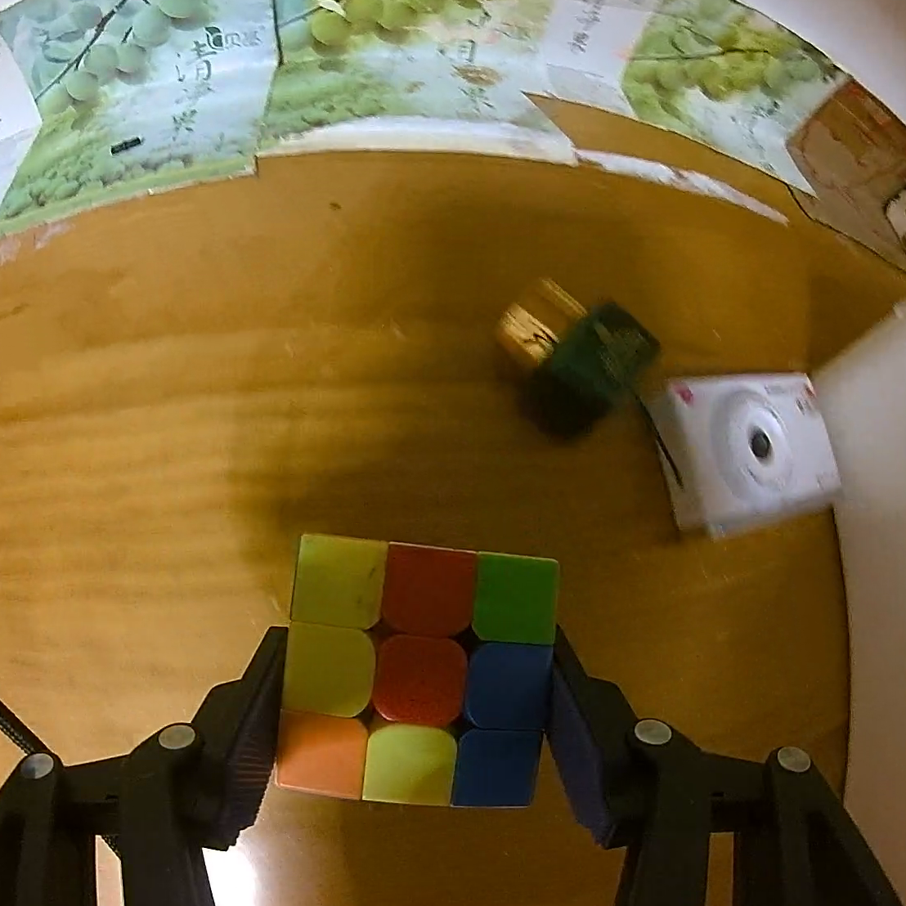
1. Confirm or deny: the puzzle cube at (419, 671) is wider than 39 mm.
No.
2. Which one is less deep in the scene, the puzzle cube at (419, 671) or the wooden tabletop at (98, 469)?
The puzzle cube.
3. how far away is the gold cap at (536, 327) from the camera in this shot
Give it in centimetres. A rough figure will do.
14 cm.
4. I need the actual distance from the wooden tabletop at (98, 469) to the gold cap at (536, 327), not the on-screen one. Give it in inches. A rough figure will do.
6 in.
